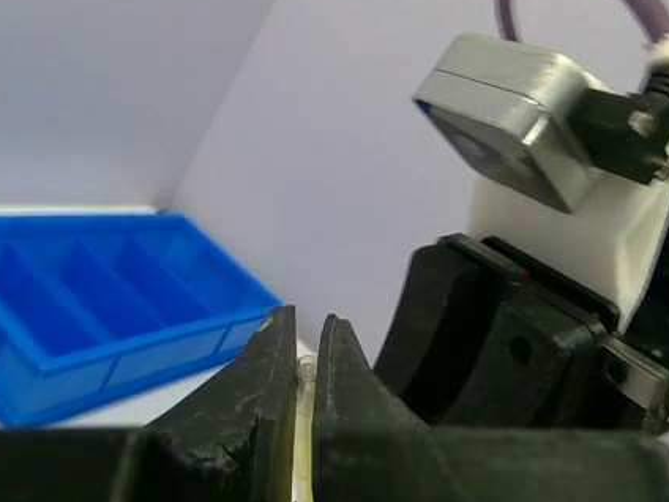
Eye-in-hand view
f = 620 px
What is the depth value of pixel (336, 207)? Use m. 0.90 m
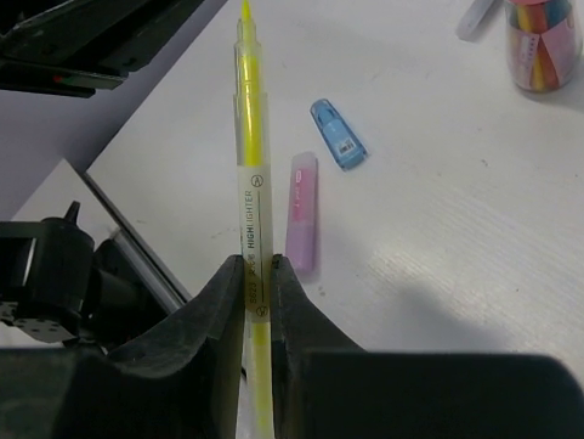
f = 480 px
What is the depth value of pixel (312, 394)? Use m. 0.03 m
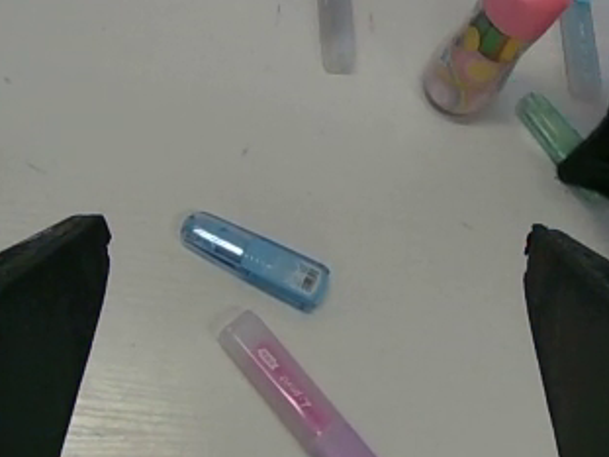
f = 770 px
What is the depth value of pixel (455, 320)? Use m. 0.45 m
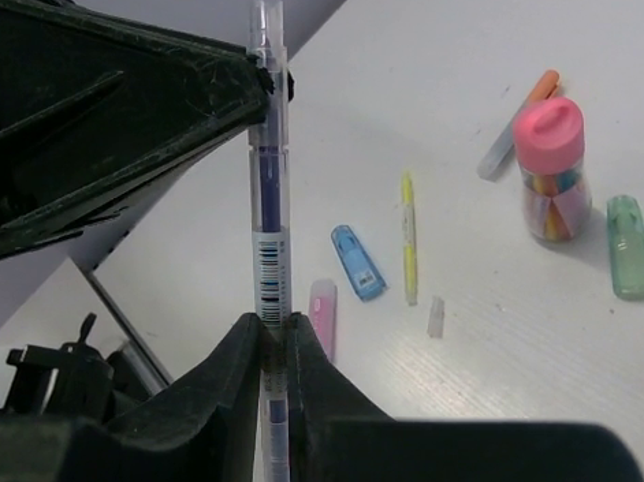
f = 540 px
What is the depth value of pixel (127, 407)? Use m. 0.46 m
